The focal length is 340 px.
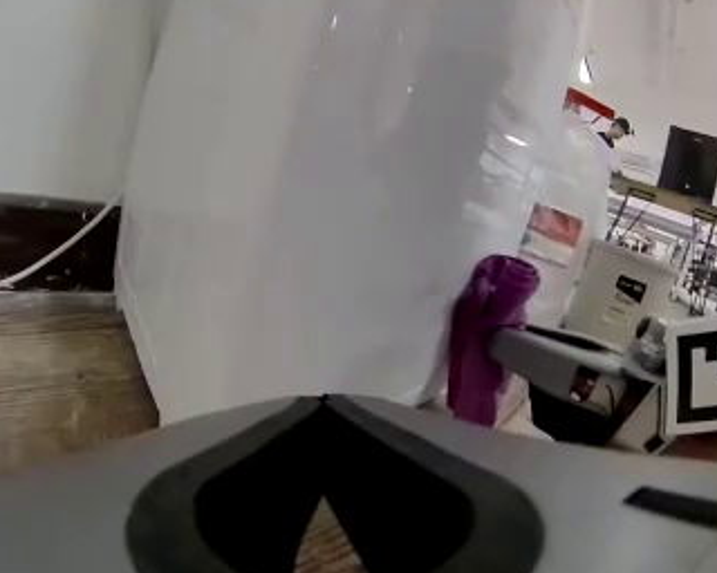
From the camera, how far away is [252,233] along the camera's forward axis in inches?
4.66

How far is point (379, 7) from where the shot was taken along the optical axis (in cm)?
9.9

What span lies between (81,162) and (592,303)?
89.1 cm

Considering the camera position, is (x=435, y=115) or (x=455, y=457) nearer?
(x=455, y=457)

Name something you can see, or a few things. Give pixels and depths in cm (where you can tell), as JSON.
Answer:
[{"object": "purple cloth", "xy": [489, 332], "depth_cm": 26.0}, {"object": "tall white water dispenser", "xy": [366, 77]}]

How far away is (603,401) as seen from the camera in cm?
20.4

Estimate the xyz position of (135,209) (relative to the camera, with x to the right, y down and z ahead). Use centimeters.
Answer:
(-19.6, -6.3, 25.3)

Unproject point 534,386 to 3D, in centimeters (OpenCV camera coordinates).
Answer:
(13.4, 7.9, 24.8)

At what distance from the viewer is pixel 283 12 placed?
0.332 ft

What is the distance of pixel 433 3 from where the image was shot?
0.375 ft

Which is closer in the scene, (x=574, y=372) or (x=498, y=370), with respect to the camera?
(x=574, y=372)

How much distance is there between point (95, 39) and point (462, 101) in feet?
1.061

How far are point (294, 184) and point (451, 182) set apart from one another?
10.8 cm

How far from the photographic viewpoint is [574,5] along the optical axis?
0.712 ft

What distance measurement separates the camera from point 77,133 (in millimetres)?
231

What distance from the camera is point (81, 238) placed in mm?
269

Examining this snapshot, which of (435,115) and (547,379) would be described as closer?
(435,115)

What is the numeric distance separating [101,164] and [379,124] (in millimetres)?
299
